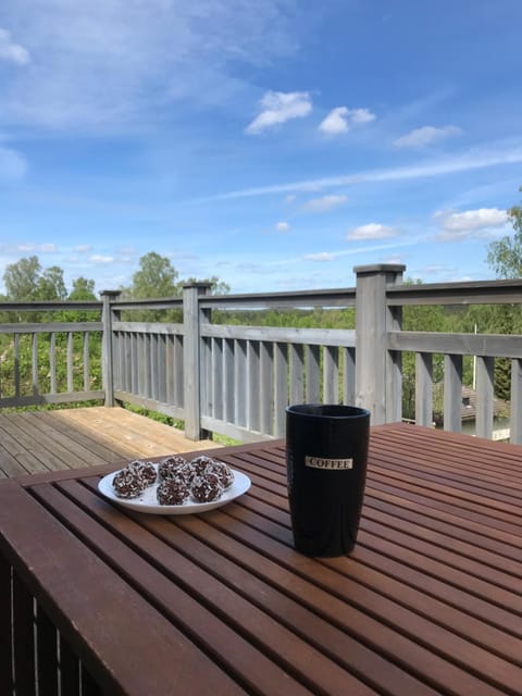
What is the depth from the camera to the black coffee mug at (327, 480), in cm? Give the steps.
Edge pixels: (327, 404), (327, 557)
Real size across the view ~ 18.9 cm
Size in pixels = 557 - 404 = 153 px
Focal length ~ 570 px
Depth = focal length * real size / size in pixels = 570 * 18.9 / 153 = 70.4 cm
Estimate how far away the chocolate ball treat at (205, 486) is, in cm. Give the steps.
Edge pixels: (190, 489), (223, 489)
Real size across the view ~ 5.0 cm
Size in pixels = 223 - 190 = 33 px
Depth = focal length * real size / size in pixels = 570 * 5.0 / 33 = 86.4 cm
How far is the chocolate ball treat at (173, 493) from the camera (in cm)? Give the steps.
Edge pixels: (156, 491), (189, 491)
Real size across the view ~ 4.9 cm
Size in pixels = 189 - 156 = 33 px
Depth = focal length * real size / size in pixels = 570 * 4.9 / 33 = 84.6 cm
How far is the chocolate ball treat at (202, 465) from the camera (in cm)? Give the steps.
Edge pixels: (190, 463), (212, 463)
Real size across the view ~ 3.7 cm
Size in pixels = 212 - 190 = 22 px
Depth = focal length * real size / size in pixels = 570 * 3.7 / 22 = 95.9 cm
